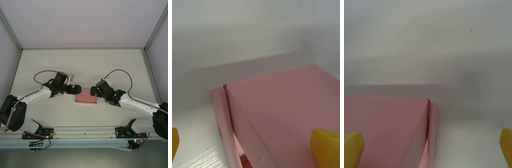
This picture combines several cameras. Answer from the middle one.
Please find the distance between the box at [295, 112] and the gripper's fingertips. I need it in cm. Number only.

5.3

